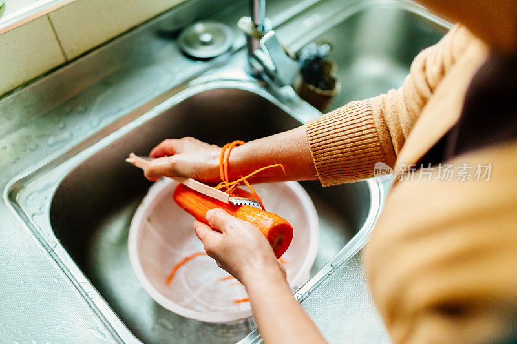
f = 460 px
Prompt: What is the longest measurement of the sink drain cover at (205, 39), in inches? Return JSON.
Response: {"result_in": 3.6}

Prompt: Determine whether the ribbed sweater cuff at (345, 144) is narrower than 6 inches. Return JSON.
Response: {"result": true}

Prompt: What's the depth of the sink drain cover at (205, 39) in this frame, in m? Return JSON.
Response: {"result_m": 0.773}

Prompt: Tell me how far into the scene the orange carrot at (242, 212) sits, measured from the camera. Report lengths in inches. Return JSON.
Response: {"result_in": 21.2}

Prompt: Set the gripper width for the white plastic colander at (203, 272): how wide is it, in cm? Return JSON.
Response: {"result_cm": 26.7}

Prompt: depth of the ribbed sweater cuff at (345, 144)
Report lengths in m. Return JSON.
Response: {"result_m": 0.529}

